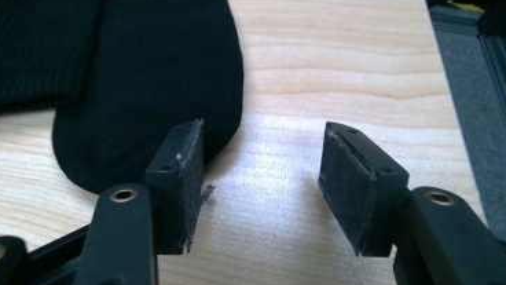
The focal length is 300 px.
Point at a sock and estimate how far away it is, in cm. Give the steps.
Location: (165, 80)
Endpoints: (88, 81), (242, 81)
Span in pixels = 242 - 88 = 154 px
Real span ≈ 7.1 cm
Depth = focal length · real span / span in pixels = 300 · 7.1 / 154 = 13.8 cm
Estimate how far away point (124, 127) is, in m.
0.123
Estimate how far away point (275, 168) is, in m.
0.115
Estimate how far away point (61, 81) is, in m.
0.131
